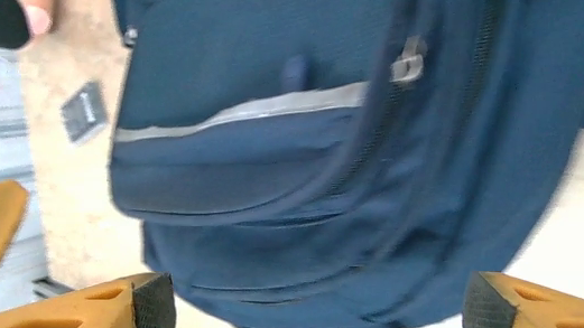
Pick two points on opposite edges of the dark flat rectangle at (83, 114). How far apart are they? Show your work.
Actual span ≈ 5.6 cm
Opposite edges: (79, 90), (88, 138)
Apparent span = √((88 - 79)² + (138 - 90)²) = 49 px
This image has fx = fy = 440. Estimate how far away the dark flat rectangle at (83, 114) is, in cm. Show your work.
Depth = focal length × actual span / apparent span = 440 × 5.6 / 49 = 50.3 cm
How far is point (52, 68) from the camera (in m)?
0.56
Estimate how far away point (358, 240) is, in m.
0.19
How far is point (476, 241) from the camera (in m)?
0.18
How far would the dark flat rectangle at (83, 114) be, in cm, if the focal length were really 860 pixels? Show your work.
Depth = focal length × actual span / apparent span = 860 × 5.6 / 49 = 98.3 cm
